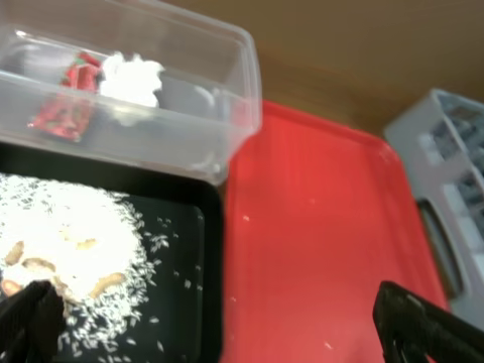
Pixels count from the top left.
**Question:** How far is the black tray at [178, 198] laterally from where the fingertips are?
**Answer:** 4.4 centimetres left

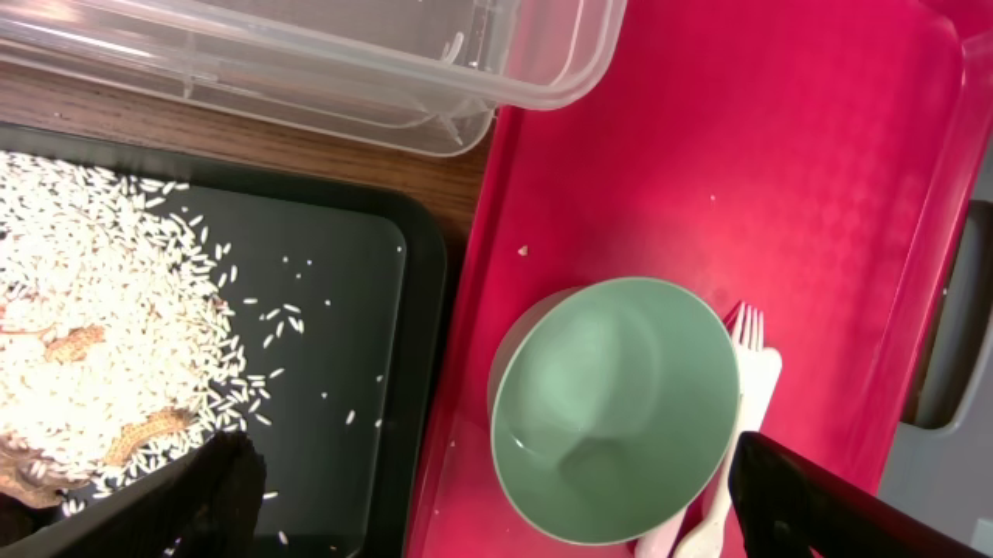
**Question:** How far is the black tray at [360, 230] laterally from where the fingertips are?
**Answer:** 5.7 centimetres left

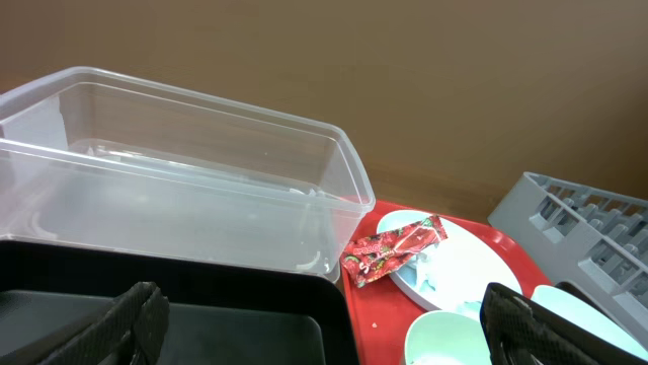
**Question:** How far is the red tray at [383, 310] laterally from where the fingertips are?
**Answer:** 5.8 centimetres right

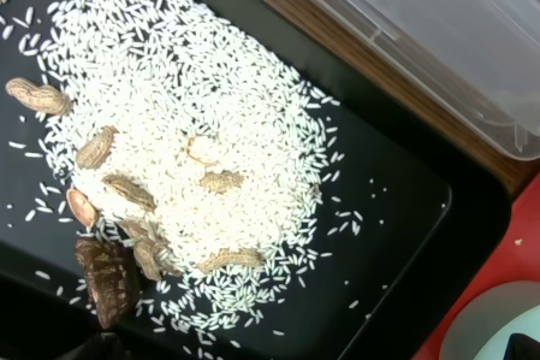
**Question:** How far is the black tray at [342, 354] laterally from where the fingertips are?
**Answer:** 1.6 centimetres right

